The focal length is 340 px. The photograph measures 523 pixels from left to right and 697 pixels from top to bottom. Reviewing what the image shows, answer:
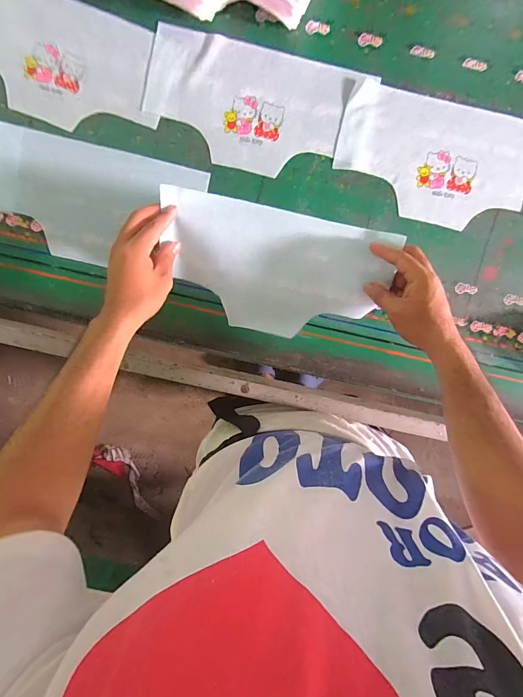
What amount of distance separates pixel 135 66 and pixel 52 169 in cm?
19.3

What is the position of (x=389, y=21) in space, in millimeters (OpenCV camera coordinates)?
(182, -463, 489)

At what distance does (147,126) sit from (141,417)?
1.230 metres

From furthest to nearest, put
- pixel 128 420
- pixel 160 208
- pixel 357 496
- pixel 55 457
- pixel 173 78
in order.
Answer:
pixel 128 420, pixel 173 78, pixel 160 208, pixel 55 457, pixel 357 496

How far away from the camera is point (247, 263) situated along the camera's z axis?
470 millimetres

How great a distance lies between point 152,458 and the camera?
1.530 m

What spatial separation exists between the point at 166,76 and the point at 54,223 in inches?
10.73

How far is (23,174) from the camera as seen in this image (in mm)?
508

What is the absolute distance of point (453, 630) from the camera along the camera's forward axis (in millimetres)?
182

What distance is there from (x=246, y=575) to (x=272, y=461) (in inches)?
6.35

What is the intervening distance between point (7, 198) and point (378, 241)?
1.798ft

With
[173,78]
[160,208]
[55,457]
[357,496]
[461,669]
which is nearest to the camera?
[461,669]

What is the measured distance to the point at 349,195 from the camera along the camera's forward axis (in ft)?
1.664

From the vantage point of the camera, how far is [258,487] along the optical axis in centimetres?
29.3

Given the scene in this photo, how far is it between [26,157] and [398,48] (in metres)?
0.564

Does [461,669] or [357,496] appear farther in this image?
[357,496]

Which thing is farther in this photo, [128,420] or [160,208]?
[128,420]

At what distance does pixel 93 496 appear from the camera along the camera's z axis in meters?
1.519

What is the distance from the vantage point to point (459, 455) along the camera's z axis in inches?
15.40

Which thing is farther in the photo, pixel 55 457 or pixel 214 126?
pixel 214 126

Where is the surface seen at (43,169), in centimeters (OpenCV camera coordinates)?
(-32.2, -26.3, 50.4)

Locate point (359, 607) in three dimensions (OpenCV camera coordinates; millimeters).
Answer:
(56, 150, 191)

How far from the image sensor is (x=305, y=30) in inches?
19.58
